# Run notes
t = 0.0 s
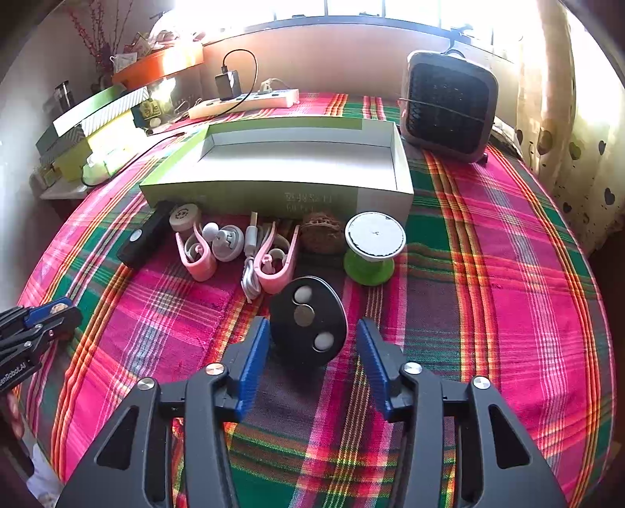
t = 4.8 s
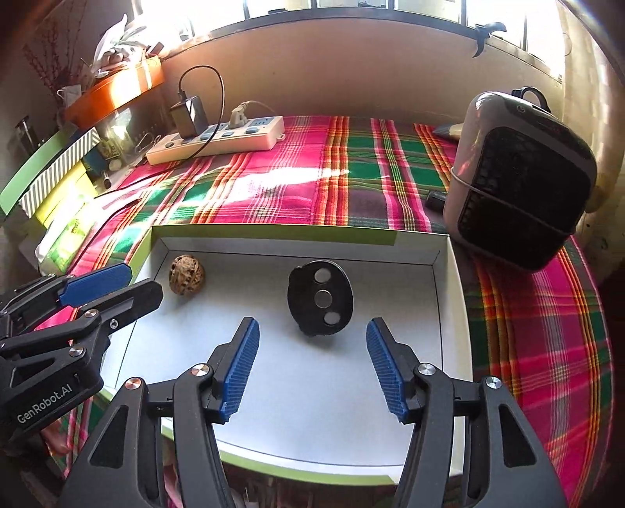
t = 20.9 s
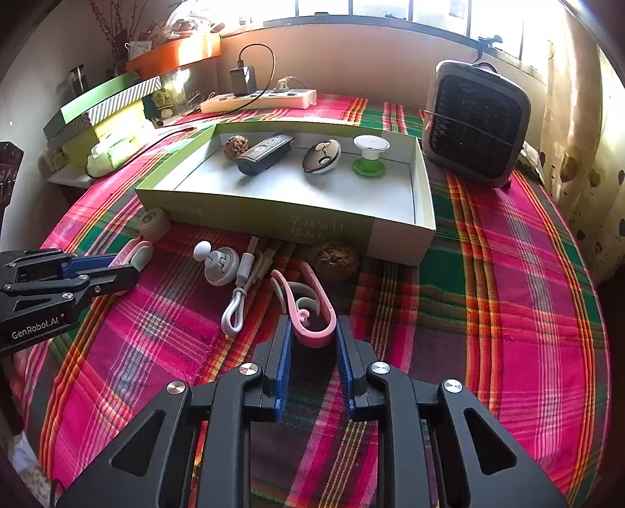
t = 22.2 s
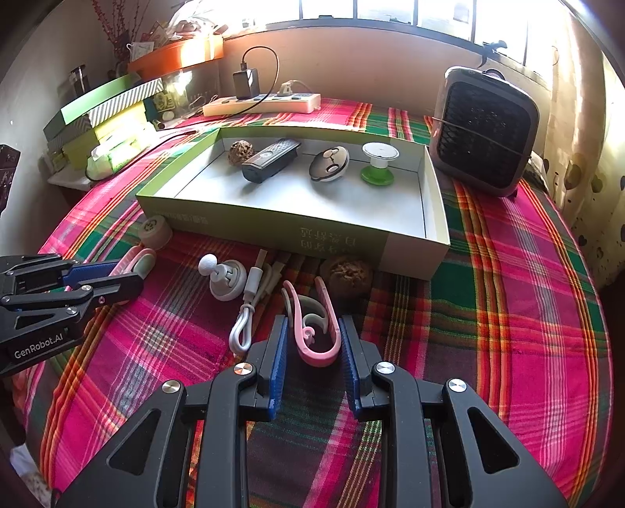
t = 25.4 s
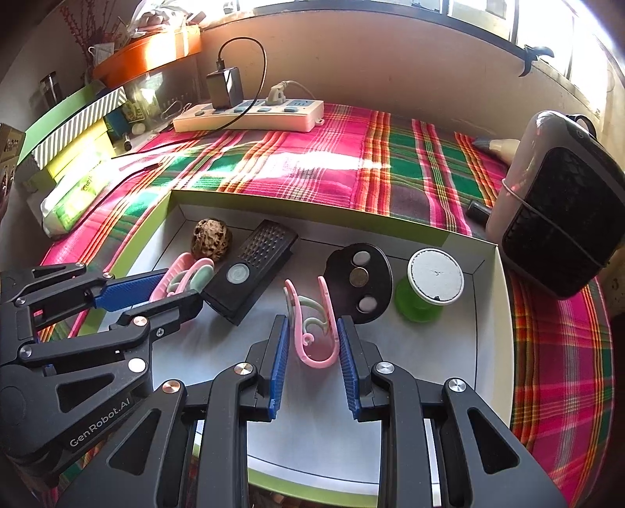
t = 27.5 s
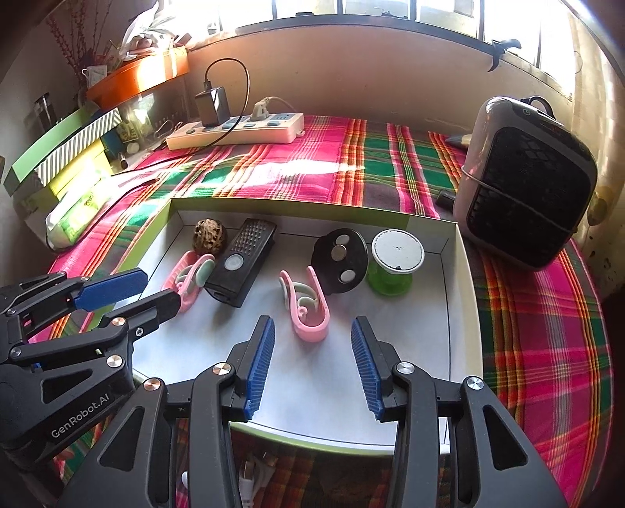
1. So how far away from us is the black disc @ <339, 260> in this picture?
around 14.8 cm
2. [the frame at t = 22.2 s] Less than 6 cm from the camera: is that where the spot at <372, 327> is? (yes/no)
no
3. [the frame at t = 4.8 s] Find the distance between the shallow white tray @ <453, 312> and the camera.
around 12.6 cm
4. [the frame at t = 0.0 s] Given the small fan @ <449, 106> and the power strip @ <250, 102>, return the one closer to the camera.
the small fan
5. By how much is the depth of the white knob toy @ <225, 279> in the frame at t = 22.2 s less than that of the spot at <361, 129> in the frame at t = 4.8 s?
20.2 cm
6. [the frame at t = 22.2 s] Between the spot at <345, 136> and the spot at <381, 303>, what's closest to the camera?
the spot at <381, 303>
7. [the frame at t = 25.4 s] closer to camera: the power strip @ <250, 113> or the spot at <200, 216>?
the spot at <200, 216>
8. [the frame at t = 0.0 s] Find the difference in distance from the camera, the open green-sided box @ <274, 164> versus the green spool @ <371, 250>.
around 11.8 cm
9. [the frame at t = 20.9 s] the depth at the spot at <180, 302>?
around 14.1 cm
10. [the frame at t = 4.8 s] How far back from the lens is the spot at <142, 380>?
around 6.4 cm
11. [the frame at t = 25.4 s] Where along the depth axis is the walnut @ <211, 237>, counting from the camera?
around 14.5 cm
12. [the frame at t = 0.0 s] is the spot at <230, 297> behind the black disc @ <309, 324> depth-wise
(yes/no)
yes
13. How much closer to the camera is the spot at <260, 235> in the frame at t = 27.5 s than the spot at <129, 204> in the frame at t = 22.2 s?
5.6 cm
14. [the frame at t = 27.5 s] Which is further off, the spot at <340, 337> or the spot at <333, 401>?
the spot at <340, 337>
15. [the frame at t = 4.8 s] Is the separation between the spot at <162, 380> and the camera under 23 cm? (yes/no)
yes
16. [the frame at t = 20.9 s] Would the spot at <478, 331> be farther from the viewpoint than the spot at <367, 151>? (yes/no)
no
